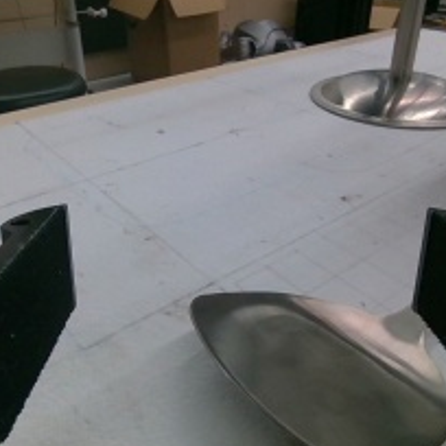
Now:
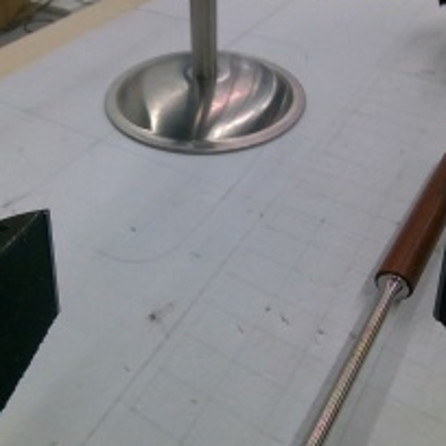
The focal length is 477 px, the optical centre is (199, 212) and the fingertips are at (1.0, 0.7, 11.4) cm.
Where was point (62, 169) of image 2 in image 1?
[274, 120]
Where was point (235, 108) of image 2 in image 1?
[423, 104]
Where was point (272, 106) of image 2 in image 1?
out of view
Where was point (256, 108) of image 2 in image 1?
[444, 107]
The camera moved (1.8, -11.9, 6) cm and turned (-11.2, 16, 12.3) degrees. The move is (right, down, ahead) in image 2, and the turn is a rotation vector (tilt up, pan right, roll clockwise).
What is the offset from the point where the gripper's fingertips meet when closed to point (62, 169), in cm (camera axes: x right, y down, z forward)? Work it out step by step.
Match in image 1: (274, 120)
Lens distortion: small
Without the rotation = (274, 120) rotated by (11.2, -16, -12.3) degrees = (108, 18)
Parallax in y = 18 - 169 = -151 px
Pixels from centre = 18 - 212 = -194 px
Depth = (focal length * move down - pixels from centre * move ahead) / parallax = (477 * (-11.9) - (-194) * 6) / (-151) = (-5676.3 - (-1164)) / (-151) = -4512.3 / (-151) = 29.9 cm
Right of the camera = (x - centre x) * depth / focal length = (62 - 199) * 29.9 / 477 = -8.6 cm
Down from the camera = (y - centre y) * depth / focal length = (169 - 212) * 29.9 / 477 = -2.7 cm
From the fingertips = (right, down, depth) - fingertips = (-8.6, -2.7, 29.9) - (1.0, 0.7, 11.4) = (-9.6, -3.4, 18.5) cm
Between the fingers? no
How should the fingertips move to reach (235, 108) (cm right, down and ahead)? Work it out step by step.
Match in image 1: (423, 104)
Lens distortion: small
Without the rotation = (423, 104) rotated by (11.2, -16, -12.3) degrees = (250, -18)
Parallax in y = -18 - 108 = -126 px
Pixels from centre = -18 - 212 = -230 px
Depth = (focal length * move down - pixels from centre * move ahead) / parallax = (477 * (-11.9) - (-230) * 6) / (-126) = (-5676.3 - (-1380)) / (-126) = -4296.3 / (-126) = 34.1 cm
Right of the camera = (x - centre x) * depth / focal length = (235 - 199) * 34.1 / 477 = 2.6 cm
Down from the camera = (y - centre y) * depth / focal length = (108 - 212) * 34.1 / 477 = -7.4 cm
From the fingertips = (right, down, depth) - fingertips = (2.6, -7.4, 34.1) - (1.0, 0.7, 11.4) = (1.6, -8.1, 22.7) cm
Between the fingers? no
